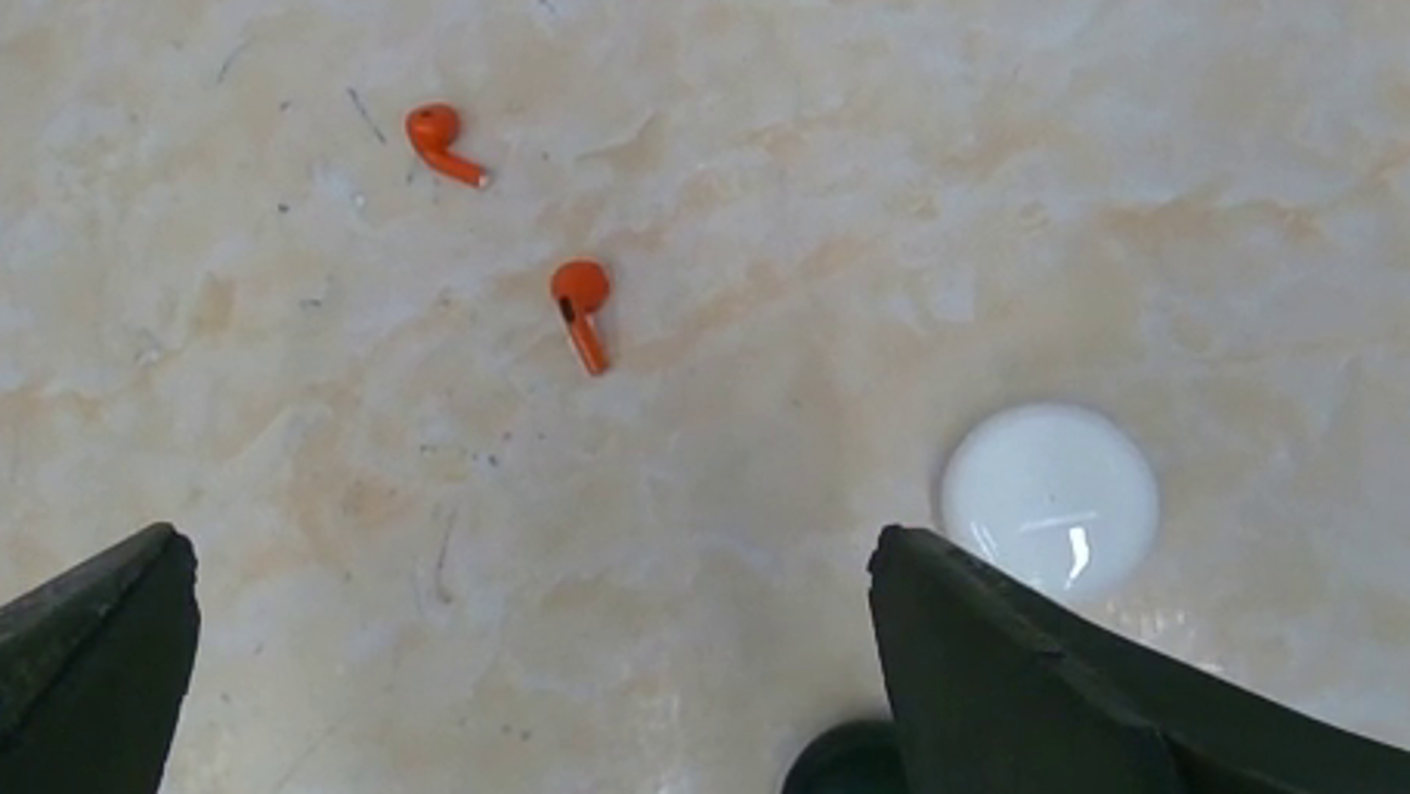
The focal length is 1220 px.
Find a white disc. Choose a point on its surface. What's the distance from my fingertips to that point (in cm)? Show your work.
Where the fingertips would meet: at (541, 548), depth ~ 14.9 cm
White disc: at (1049, 495), depth ~ 28.7 cm
Forward = object depth - fingertip depth = 28.7 - 14.9 = 13.8 cm
Right of the fingertips ~ 11.7 cm
Down from the fingertips ~ 0.6 cm
Straight-line distance = sqrt(forward**2 + right**2 + down**2) = sqrt(13.8**2 + 11.7**2 + 0.6**2) = 18.1 cm
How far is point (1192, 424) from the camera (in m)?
0.300
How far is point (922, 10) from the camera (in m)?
0.341
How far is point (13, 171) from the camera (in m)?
0.412
